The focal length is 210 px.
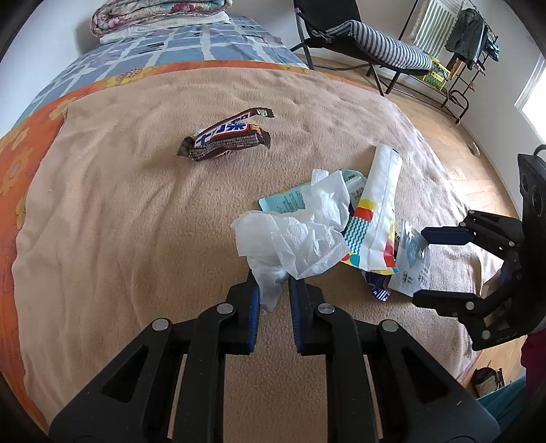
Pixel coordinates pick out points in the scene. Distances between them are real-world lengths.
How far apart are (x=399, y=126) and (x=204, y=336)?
1.363 ft

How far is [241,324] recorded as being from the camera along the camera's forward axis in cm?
7.2

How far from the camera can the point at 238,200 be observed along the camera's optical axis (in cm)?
16.2

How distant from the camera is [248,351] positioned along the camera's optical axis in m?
0.064

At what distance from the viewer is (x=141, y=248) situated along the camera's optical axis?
125mm

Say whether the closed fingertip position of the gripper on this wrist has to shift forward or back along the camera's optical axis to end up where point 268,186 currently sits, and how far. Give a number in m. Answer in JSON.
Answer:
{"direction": "forward", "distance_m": 0.043}

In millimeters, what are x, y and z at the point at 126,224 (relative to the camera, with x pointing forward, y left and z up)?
(130, 111, -7)

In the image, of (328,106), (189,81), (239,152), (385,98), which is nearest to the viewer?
(239,152)

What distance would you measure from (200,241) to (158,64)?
48.3 centimetres

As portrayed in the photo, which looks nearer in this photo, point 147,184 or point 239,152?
point 147,184

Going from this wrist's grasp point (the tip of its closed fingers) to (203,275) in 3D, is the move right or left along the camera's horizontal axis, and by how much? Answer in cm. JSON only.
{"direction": "left", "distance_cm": 4.6}

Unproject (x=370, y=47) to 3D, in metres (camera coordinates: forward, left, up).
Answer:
(0.571, -0.386, 0.670)

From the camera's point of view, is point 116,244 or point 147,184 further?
point 147,184

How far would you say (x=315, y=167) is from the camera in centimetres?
19.7

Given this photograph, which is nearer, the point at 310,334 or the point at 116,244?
the point at 310,334

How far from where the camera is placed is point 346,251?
104 millimetres

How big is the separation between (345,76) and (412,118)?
57.9 cm

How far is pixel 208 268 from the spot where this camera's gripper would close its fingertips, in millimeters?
43

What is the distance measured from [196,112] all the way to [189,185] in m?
0.104

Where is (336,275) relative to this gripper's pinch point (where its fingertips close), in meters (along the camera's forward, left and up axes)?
(0.018, -0.047, -0.011)

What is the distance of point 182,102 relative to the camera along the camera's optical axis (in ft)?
0.678

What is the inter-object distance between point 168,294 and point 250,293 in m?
0.066

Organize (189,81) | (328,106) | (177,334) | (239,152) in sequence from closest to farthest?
(177,334) → (239,152) → (189,81) → (328,106)

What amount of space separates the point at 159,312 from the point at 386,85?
1.921 meters

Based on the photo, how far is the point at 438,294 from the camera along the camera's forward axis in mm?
110

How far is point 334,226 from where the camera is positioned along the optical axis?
11.6 centimetres

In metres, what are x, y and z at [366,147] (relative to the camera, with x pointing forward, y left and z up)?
(0.238, -0.117, 0.086)
